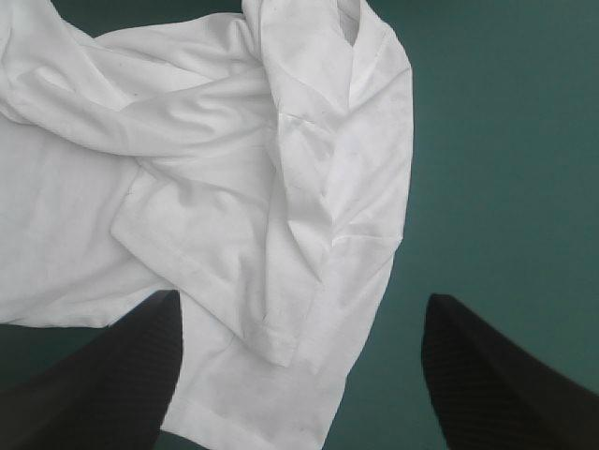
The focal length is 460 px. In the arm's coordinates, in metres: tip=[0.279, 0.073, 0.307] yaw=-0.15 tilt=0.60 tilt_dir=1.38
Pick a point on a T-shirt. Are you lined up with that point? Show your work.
T-shirt: at (281, 205)
Spot straight below the gripper: (288, 318)
Error right in the image ~ -0.008 m
Error up in the image ~ 0.084 m
Image right, in the arm's axes = (cos(yaw), sin(yaw)) = (cos(-0.15), sin(-0.15)) = (0.989, -0.149)
Image up, in the arm's axes = (-sin(yaw), cos(yaw)) = (0.149, 0.989)
Move = error right * image right + error up * image up = -0.008 * (0.989, -0.149) + 0.084 * (0.149, 0.989) = (0.005, 0.084) m
New position = tip + move = (0.279, 0.073) + (0.005, 0.084) = (0.284, 0.157) m
Distance to move = sqrt(0.005**2 + 0.084**2) = 0.084 m
Lined up (within 0.02 m)? 0.084 >= 0.02, so no
